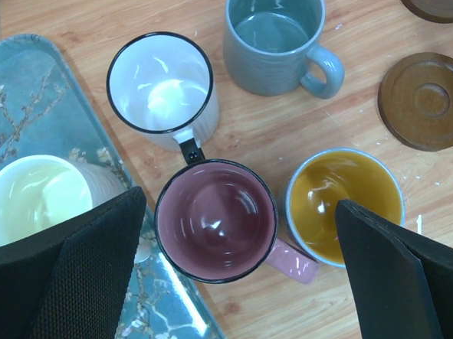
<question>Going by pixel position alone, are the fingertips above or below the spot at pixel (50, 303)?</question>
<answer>Above.</answer>
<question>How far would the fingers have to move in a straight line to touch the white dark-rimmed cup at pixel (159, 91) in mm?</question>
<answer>Approximately 222 mm.</answer>
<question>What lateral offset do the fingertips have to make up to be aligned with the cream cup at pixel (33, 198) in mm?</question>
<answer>Left by 199 mm.</answer>
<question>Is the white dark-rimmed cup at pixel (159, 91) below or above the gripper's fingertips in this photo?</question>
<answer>Above.</answer>
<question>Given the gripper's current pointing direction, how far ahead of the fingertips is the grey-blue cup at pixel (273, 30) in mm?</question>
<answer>Approximately 271 mm.</answer>
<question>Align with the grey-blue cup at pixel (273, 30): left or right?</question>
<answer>Right.</answer>
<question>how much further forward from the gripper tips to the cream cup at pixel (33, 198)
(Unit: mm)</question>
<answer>Approximately 88 mm.</answer>
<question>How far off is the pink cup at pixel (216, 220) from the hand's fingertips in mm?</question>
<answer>Approximately 193 mm.</answer>
